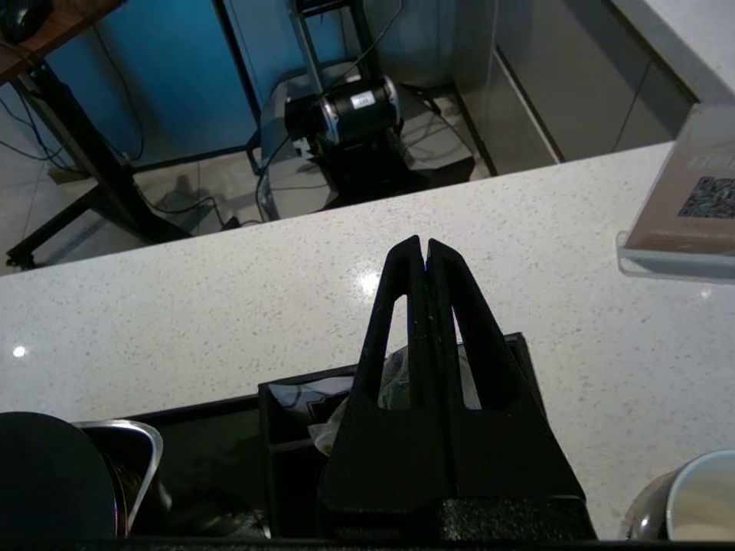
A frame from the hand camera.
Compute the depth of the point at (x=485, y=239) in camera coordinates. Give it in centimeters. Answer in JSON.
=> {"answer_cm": 46.7}
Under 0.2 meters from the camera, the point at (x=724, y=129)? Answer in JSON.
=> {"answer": false}
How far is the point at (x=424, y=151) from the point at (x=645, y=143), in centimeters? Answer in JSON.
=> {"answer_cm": 74.9}
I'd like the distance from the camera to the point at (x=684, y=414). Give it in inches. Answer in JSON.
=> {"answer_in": 14.1}
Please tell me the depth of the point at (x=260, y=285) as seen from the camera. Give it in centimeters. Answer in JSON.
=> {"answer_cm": 46.7}
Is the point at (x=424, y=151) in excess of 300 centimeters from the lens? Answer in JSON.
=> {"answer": false}
